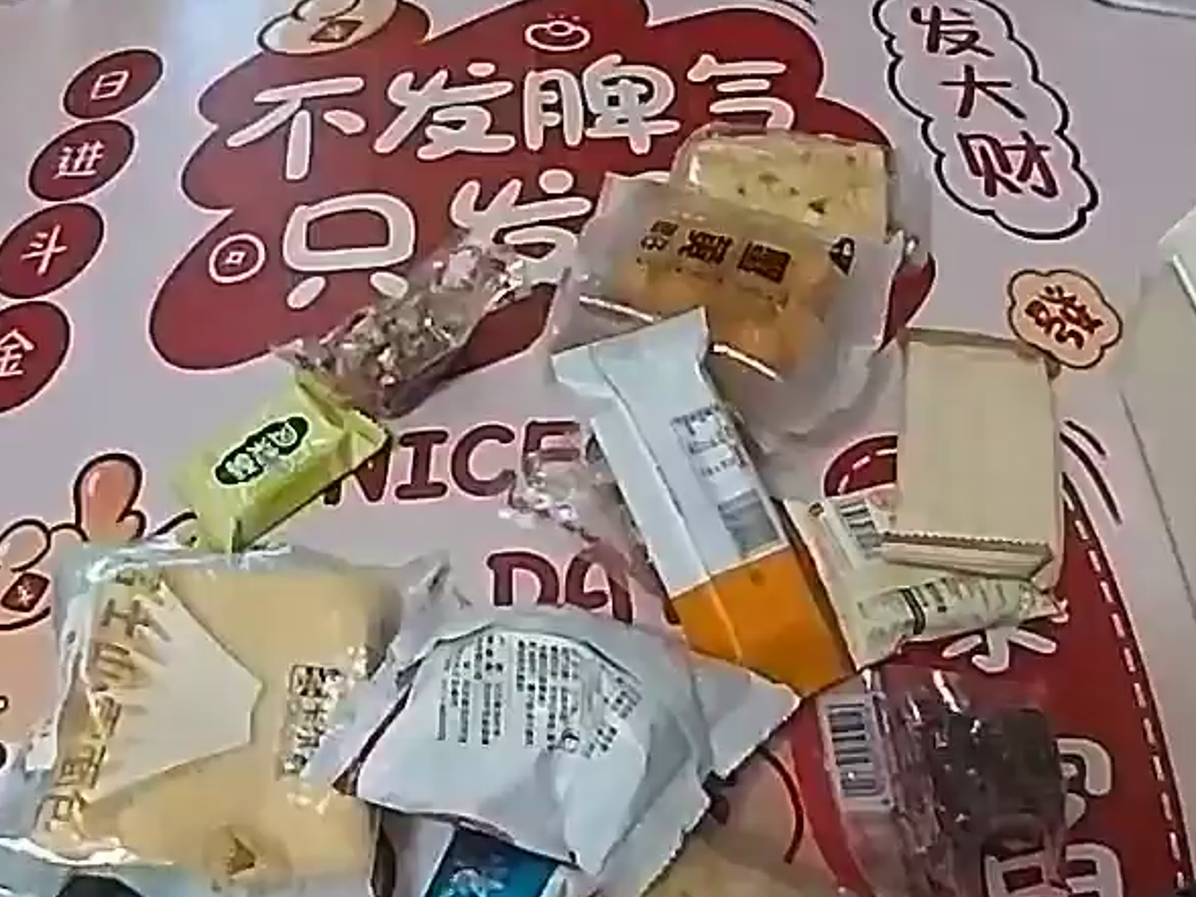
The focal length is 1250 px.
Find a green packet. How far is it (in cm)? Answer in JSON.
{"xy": [300, 442], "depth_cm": 42.3}
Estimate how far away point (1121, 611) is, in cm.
40.0
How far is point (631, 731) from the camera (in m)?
0.317
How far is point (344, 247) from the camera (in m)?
0.503
